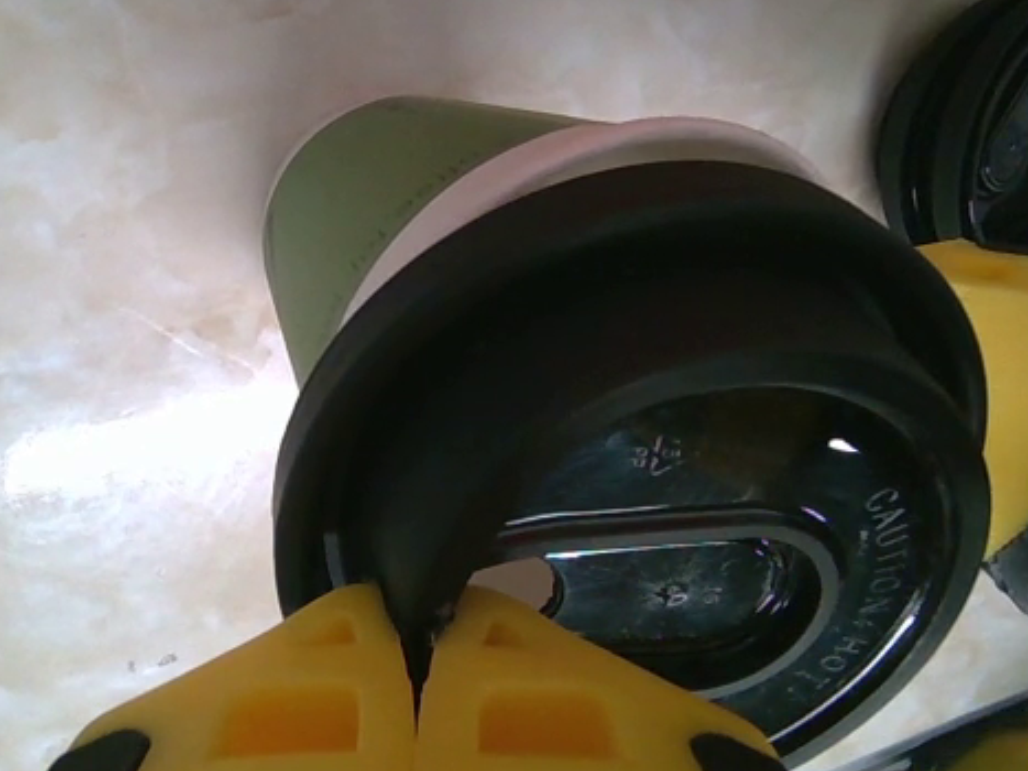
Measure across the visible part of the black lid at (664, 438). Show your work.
Physical size ≈ 7.5 cm
Opposite edges: (315, 370), (987, 502)
Size in pixels = √((987 − 315)² + (502 − 370)²) = 685 px
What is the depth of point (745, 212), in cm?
8.5
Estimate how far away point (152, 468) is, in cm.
22.2
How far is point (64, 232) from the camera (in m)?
0.193
